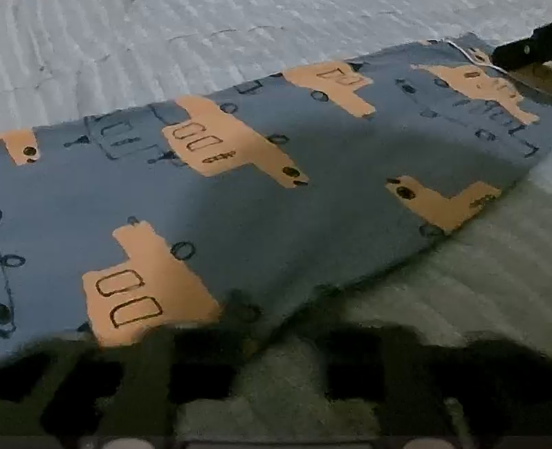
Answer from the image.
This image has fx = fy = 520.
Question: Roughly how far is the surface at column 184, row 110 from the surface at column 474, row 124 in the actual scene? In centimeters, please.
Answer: 16.4

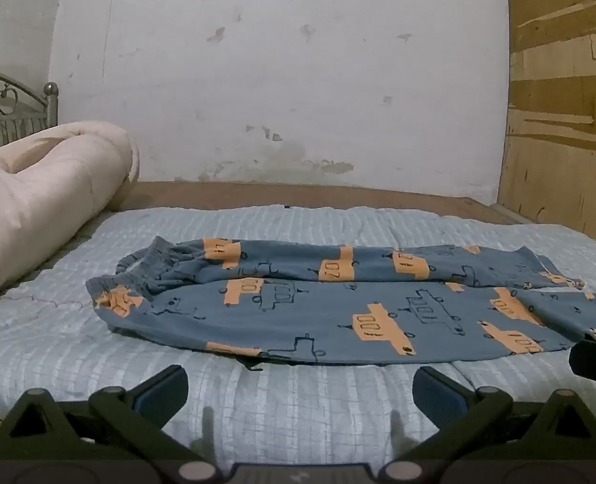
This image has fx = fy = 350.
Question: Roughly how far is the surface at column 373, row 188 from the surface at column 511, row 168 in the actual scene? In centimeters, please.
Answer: 68.6

